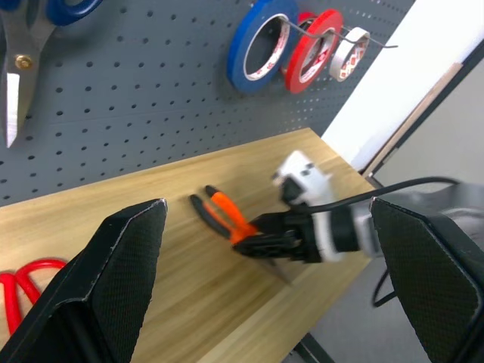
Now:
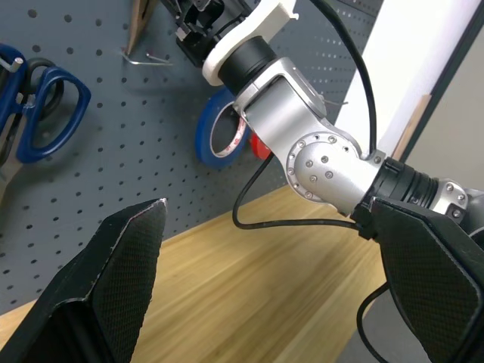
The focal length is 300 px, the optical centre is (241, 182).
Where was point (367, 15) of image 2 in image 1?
out of view
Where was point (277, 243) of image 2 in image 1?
hidden
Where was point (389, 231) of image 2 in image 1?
on the gripper
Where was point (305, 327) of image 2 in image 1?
[304, 272]
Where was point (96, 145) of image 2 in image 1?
[116, 32]
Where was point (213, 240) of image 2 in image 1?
[222, 171]
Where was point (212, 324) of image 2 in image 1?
[214, 254]
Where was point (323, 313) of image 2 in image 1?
hidden
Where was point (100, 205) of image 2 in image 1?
[110, 108]
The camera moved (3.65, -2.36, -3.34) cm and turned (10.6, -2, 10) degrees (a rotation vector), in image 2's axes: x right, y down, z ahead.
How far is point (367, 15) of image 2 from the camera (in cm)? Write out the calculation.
Same point in image 1: out of view, so can't triangulate
Depth by eye: about 57.9 cm
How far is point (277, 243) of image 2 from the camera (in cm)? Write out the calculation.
Same point in image 1: hidden, so can't triangulate
Depth by eye: about 52.9 cm
